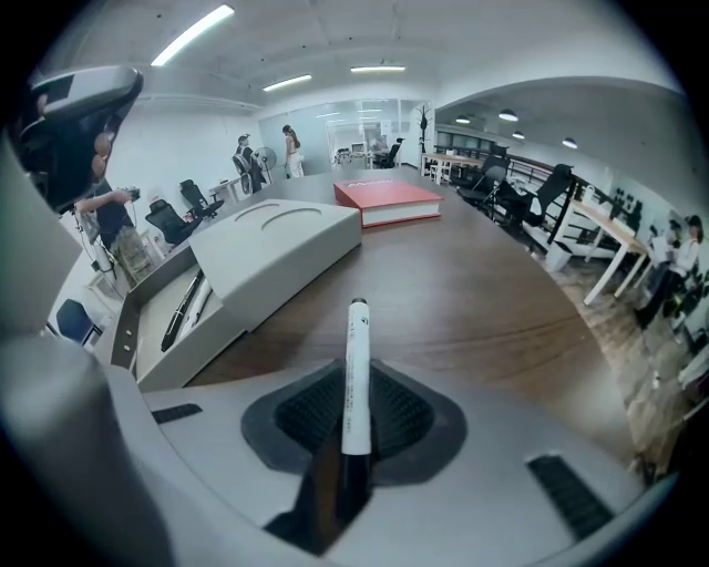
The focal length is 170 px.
Input: Is pixel (386, 297) less than 80 mm from the camera? True or false?
Output: false
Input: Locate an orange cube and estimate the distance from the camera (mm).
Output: orange cube not found
Input: Where in the image do you see a grey lid, and how far from the camera (in mm)?
Output: (278, 249), 141 mm
